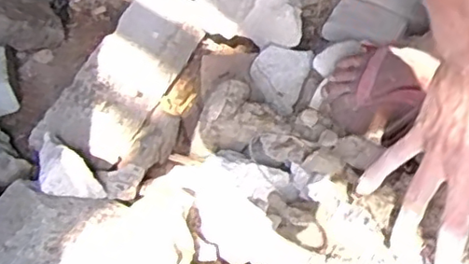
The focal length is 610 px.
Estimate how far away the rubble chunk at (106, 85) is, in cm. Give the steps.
Edge pixels: (30, 146), (203, 32)
True size ~ 26.8 cm
Apparent size = sqrt((203 - 30)**2 + (146 - 32)**2) = 207 px
Depth = focal length * true size / apparent size = 610 * 26.8 / 207 = 79.0 cm
